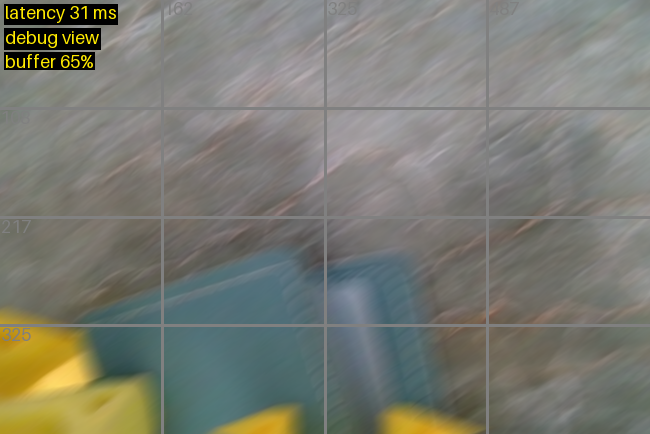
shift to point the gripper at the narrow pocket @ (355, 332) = right: 0.3 cm, up: 1.8 cm
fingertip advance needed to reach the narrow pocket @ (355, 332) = 0.8 cm
